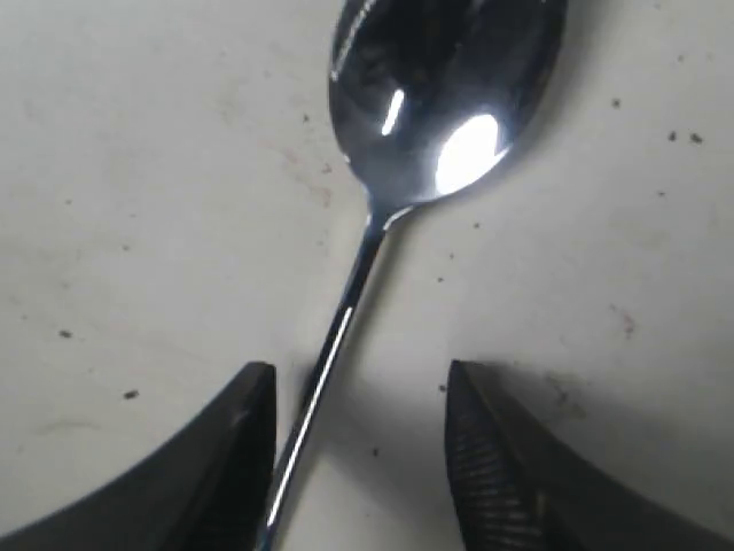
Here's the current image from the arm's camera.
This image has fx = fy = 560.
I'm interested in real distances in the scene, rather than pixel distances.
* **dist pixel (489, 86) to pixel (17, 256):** 12 cm.
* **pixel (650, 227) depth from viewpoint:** 11 cm.
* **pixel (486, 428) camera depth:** 9 cm.
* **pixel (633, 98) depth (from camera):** 11 cm.
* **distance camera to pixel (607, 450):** 13 cm.
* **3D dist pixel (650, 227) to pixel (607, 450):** 5 cm.
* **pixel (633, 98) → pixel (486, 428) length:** 7 cm.
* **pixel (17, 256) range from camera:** 14 cm.
